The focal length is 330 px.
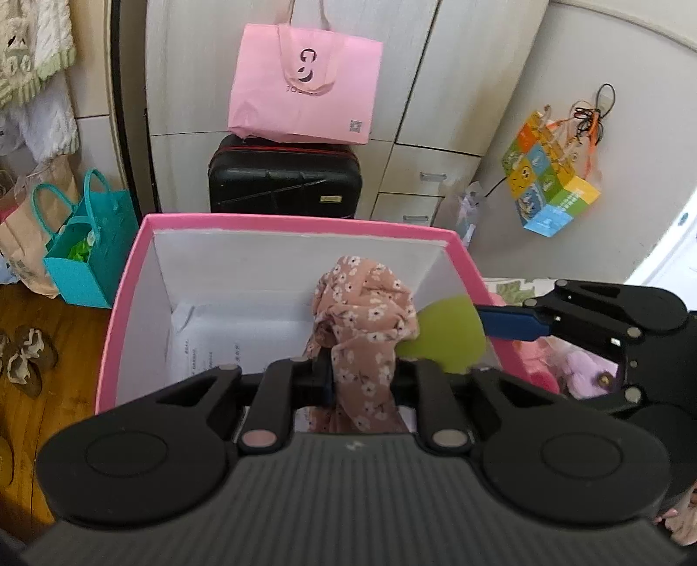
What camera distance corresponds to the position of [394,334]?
0.114m

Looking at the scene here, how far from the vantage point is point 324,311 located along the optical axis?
0.440ft

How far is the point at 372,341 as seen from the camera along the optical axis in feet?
0.359

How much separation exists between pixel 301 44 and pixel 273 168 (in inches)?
11.28

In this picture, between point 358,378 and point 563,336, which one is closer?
point 358,378

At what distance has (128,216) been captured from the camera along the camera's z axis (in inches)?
29.65

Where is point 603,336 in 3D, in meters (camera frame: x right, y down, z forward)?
(0.122, 0.033, 0.121)

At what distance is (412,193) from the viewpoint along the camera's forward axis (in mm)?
1076

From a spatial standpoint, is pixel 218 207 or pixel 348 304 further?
pixel 218 207

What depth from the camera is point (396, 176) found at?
3.310ft

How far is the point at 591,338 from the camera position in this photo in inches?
5.03

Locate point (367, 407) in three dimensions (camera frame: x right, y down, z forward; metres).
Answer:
(0.005, 0.046, 0.100)

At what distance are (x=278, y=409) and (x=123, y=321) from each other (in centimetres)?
10.4

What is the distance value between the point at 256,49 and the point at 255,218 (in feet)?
1.937

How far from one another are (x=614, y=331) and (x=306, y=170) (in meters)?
0.654

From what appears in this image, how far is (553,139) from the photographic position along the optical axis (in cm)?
61.1

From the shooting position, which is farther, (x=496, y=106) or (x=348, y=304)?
(x=496, y=106)

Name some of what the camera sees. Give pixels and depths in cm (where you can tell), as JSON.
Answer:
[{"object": "black suitcase", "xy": [283, 179], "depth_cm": 66.4}, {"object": "pink floral cloth", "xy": [364, 314], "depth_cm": 12.0}, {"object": "pink tote bag", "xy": [305, 83], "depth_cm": 60.8}, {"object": "sponge", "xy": [449, 333]}, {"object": "teal bag", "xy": [87, 257], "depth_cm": 60.1}, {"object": "open pink box", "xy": [131, 279], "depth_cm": 13.5}]
